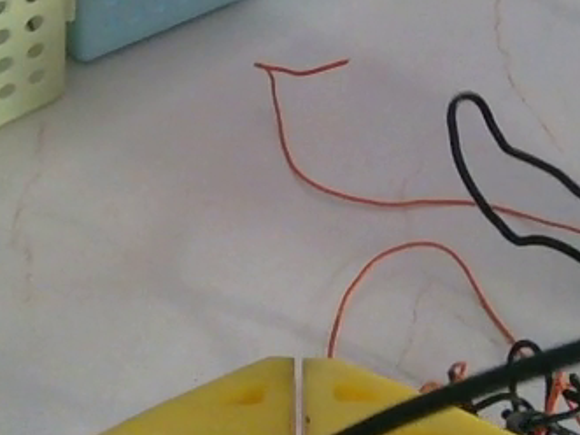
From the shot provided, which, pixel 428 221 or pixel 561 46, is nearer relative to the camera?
pixel 428 221

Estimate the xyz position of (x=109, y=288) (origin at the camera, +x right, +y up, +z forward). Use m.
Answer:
(-0.069, -0.027, 0.267)

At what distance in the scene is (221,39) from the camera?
0.358 meters

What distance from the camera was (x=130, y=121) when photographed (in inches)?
12.36

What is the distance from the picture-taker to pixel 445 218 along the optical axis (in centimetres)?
32.0

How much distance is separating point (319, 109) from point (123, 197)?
0.359 ft

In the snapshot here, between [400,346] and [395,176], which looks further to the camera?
[395,176]

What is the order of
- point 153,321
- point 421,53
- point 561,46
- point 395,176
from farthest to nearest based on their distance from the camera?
point 561,46
point 421,53
point 395,176
point 153,321

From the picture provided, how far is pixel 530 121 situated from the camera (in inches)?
14.53

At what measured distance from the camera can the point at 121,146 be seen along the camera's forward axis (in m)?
0.305

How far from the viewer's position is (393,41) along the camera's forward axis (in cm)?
38.5

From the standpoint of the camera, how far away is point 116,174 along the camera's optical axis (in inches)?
11.66

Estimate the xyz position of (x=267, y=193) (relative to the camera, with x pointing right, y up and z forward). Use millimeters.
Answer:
(-10, 11, 307)

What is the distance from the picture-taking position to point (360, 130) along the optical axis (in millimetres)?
340

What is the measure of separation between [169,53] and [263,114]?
0.060 meters

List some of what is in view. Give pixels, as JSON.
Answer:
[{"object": "black cable", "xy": [556, 356]}]

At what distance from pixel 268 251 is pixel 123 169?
0.239 feet

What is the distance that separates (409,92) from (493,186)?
0.224 feet
